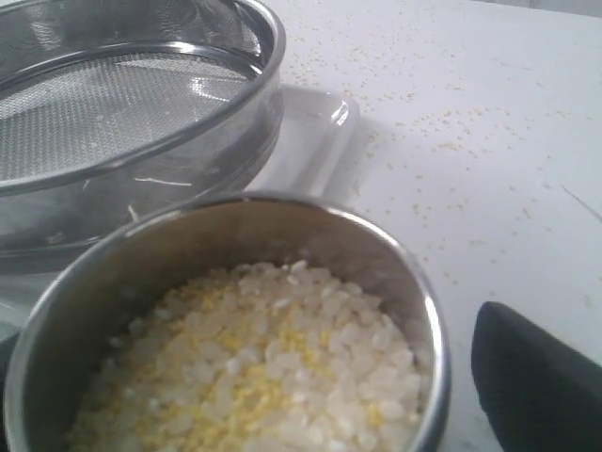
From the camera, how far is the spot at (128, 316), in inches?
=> 3.9 inches
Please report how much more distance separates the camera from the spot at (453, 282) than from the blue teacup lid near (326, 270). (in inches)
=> I'd need a view that shows the blue teacup lid, and this one doesn't.
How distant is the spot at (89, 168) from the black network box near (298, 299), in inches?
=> I can't tell, because I don't see any black network box.
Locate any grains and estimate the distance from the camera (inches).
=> (272, 358), 3.5 inches
